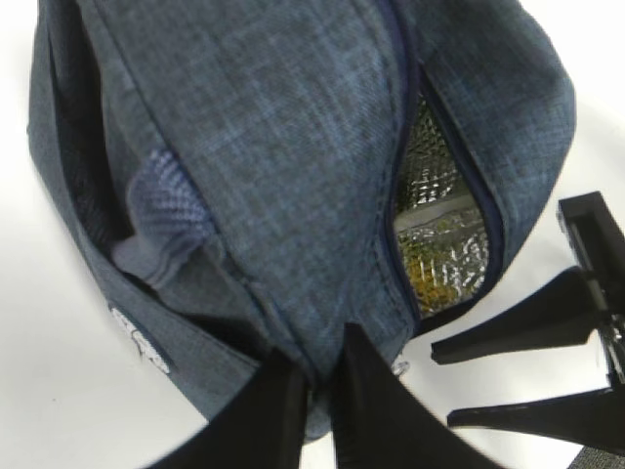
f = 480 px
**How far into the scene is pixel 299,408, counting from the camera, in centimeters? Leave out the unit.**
7.8

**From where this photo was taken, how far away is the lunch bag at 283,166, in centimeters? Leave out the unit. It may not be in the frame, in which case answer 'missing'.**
9.5

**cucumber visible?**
no

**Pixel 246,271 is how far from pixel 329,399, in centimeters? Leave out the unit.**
3.2

